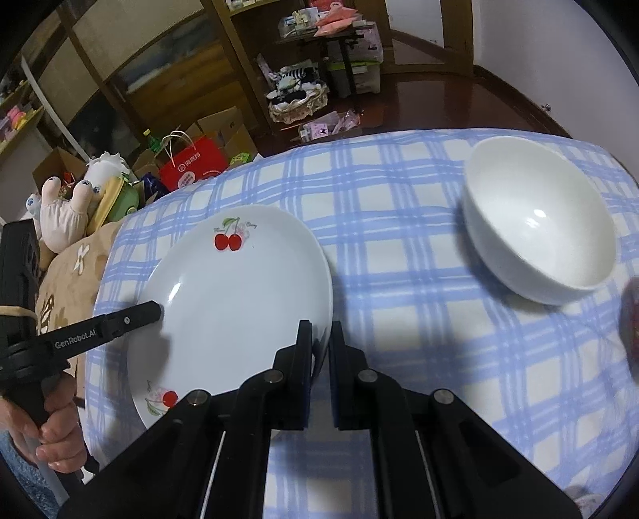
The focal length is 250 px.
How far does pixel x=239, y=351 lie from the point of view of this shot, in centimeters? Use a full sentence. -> Along the camera's viewing axis, pixel x=239, y=351 is 15.8 cm out.
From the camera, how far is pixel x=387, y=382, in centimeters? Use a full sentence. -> Pixel x=387, y=382 lies at roughly 7.3 cm from the camera.
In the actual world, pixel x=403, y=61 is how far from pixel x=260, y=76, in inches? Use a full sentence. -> The distance separating pixel x=403, y=61 and pixel x=260, y=76 is roughly 42.4 in.
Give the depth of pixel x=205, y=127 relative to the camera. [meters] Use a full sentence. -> Relative to the camera, pixel x=205, y=127 sits at a depth of 0.898 m.
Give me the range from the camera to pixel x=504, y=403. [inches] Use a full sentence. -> Pixel x=504, y=403 sits 4.0 in from the camera.
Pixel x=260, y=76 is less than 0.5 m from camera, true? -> no
